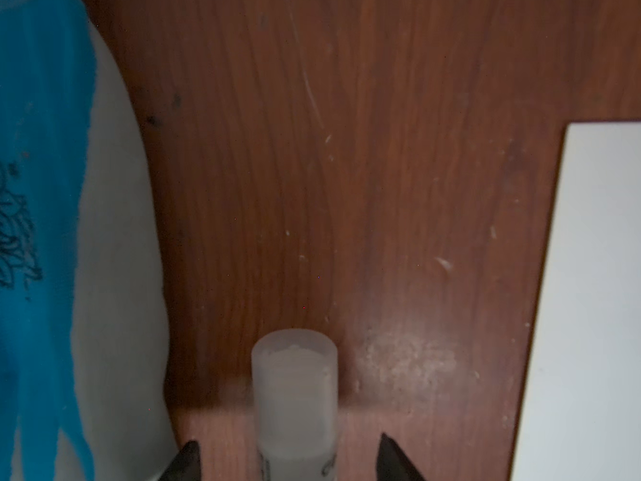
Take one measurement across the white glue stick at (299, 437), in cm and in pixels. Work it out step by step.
Real size ≈ 2.4 cm
Edges: (257, 437), (337, 437)
Size in pixels = 337 - 257 = 80 px
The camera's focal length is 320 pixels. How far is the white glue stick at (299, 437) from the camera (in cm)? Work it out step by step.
Distance = focal length × real size / size in pixels = 320 × 2.4 / 80 = 9.6 cm
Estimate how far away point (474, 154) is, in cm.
9.8
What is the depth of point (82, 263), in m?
0.08
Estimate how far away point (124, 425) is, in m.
0.09
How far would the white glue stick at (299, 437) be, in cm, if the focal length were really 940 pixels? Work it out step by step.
Distance = focal length × real size / size in pixels = 940 × 2.4 / 80 = 28.2 cm
